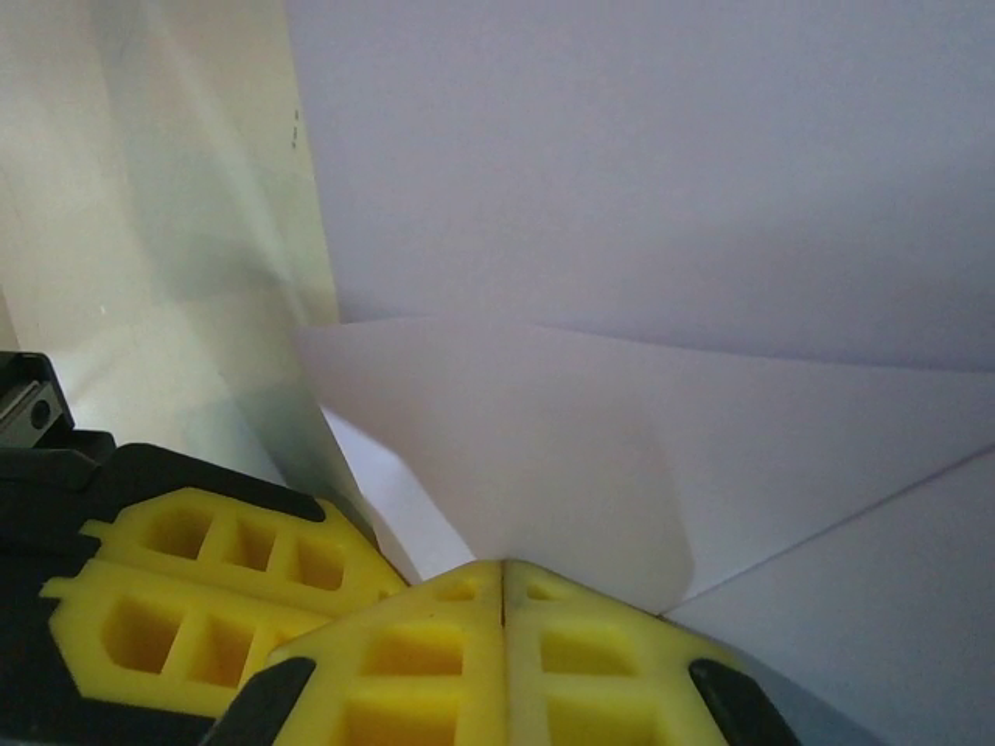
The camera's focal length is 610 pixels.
depth of the paper at pixel <644, 470>: 2.8 in
L/R of the paper at pixel <644, 470> w.r.t. gripper: right
the paper at pixel <644, 470> offset above or below gripper aim (wrist camera): up: 1.2 in
